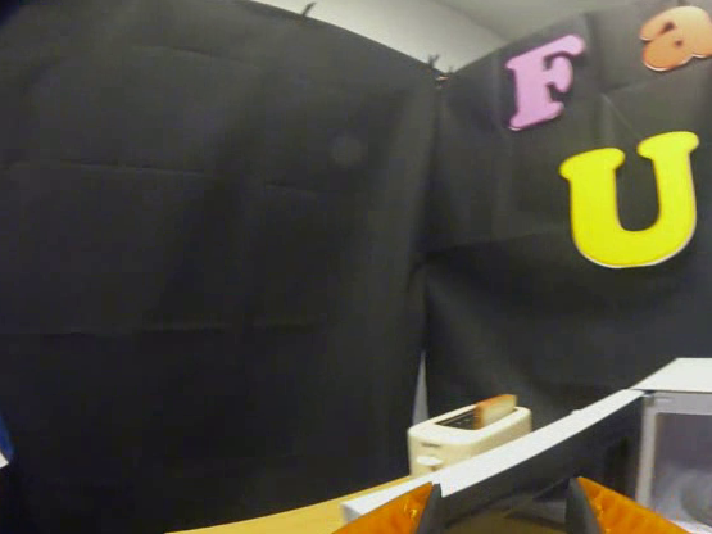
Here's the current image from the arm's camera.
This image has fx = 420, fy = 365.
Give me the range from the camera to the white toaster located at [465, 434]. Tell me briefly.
Its depth is about 500 millimetres.

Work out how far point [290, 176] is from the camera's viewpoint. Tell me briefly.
1032 millimetres from the camera.

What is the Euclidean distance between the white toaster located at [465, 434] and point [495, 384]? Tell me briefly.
467 millimetres or so.

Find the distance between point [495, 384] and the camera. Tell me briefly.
About 922 millimetres from the camera.

